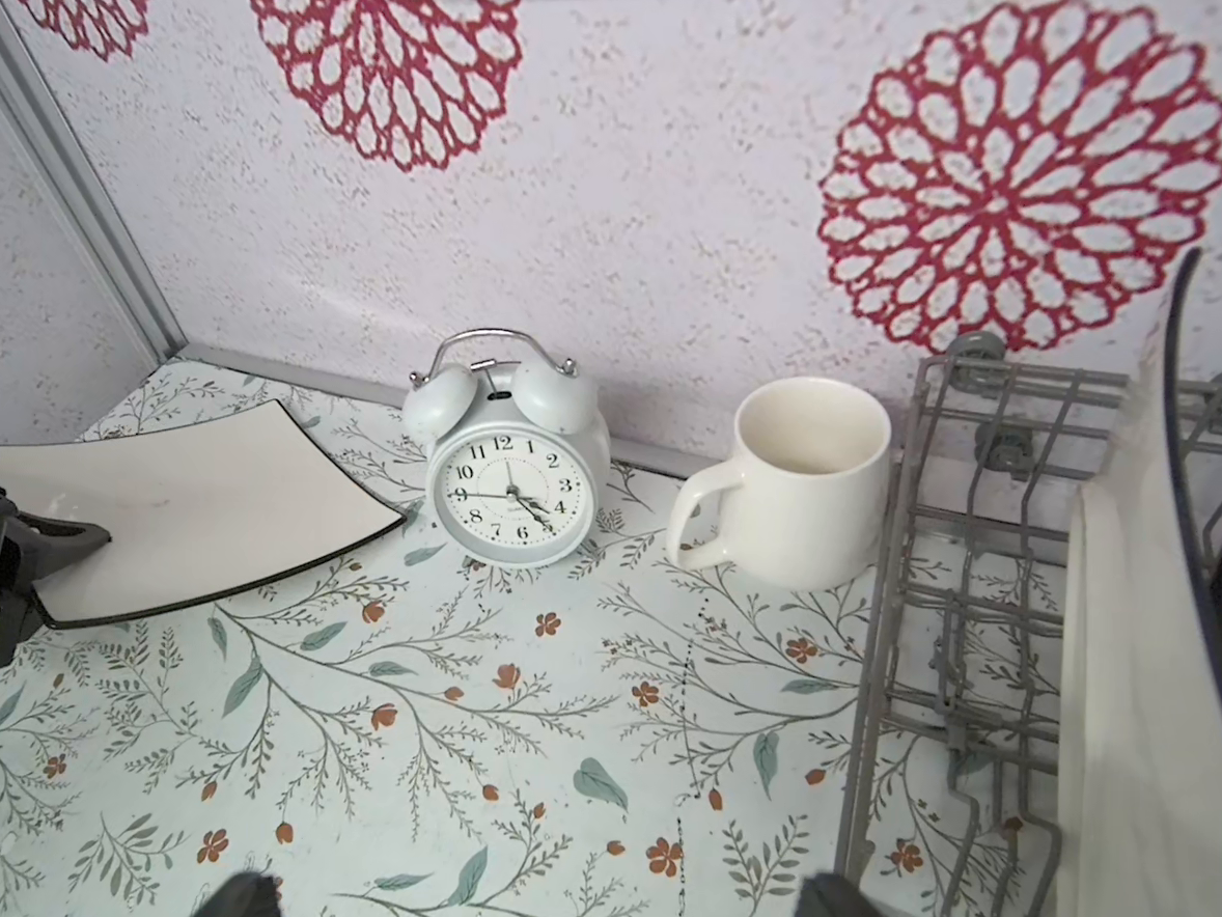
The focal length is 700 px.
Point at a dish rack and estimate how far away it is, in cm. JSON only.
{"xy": [1006, 426], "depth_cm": 41.0}
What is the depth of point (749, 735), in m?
0.365
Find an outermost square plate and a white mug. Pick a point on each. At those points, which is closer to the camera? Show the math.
Outermost square plate: pixel (225, 504), depth ~ 53.8 cm
White mug: pixel (799, 488), depth ~ 35.8 cm
Compare the depths: 35.8 < 53.8
Closer: white mug
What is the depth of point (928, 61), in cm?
32.8
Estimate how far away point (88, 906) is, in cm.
35.9
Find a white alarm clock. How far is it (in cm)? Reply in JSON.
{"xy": [508, 426], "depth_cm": 37.8}
